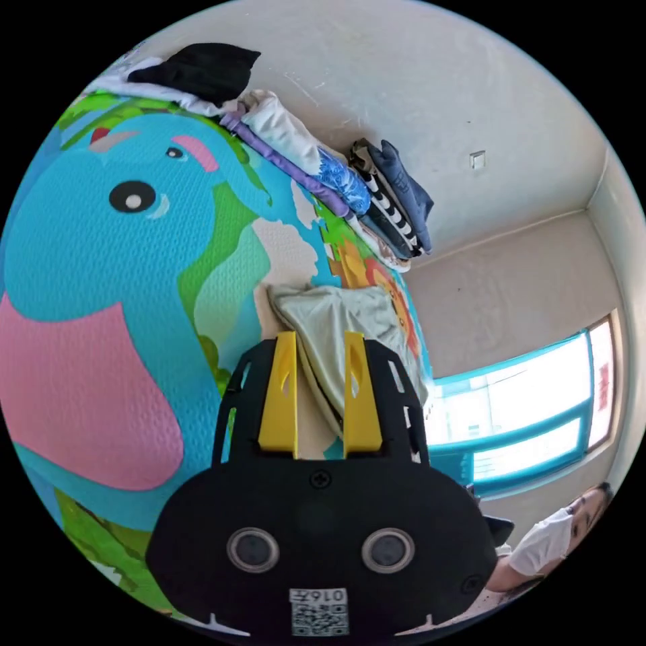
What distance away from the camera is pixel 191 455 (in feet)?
0.34

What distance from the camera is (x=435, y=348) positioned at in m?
1.77

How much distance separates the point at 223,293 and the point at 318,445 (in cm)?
20.0

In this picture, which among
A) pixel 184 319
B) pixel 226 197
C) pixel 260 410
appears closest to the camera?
pixel 260 410

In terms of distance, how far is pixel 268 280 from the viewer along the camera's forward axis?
22.7 cm

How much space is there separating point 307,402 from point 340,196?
0.52 m

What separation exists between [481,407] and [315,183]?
2.49m

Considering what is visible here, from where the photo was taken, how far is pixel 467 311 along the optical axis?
1.60 meters

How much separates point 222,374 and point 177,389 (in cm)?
4.1

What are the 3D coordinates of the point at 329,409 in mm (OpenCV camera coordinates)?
(6, 98, 218)

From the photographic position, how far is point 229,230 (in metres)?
0.20

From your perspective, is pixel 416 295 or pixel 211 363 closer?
pixel 211 363

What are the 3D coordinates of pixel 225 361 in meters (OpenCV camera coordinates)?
(-0.088, 0.029, 0.154)

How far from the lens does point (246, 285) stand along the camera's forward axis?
198mm

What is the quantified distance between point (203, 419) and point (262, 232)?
0.24 metres

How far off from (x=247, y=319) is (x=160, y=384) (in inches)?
4.14

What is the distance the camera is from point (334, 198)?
1.509 ft

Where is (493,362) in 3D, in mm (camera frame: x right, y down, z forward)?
(1677, 335, 1410)

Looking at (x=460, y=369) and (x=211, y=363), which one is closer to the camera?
(x=211, y=363)

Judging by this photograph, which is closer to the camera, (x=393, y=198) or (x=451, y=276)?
(x=393, y=198)

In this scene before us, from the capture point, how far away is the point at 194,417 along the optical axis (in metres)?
0.12

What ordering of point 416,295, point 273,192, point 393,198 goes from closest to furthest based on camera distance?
point 273,192 → point 393,198 → point 416,295

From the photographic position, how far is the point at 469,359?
5.121 feet
